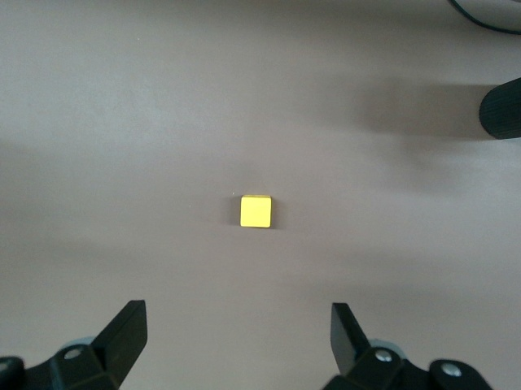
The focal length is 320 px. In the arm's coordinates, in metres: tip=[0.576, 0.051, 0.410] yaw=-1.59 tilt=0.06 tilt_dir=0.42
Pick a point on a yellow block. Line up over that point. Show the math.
Yellow block: pixel (256, 206)
Where the gripper would land: (260, 219)
Error right in the image ≈ -0.006 m
Error up in the image ≈ 0.021 m
Image right, in the arm's axes = (cos(yaw), sin(yaw)) = (cos(-1.59), sin(-1.59)) = (-0.019, -1.000)
Image up, in the arm's axes = (-sin(yaw), cos(yaw)) = (1.000, -0.019)
Move = error right × image right + error up × image up = -0.006 × (-0.019, -1.000) + 0.021 × (1.000, -0.019) = (0.021, 0.006) m
New position = tip + move = (0.576, 0.051) + (0.021, 0.006) = (0.597, 0.057) m
Distance to move = √(0.021² + 0.006²) = 0.022 m
Lined up already (within 0.02 m)? 0.022 ≥ 0.02, so no
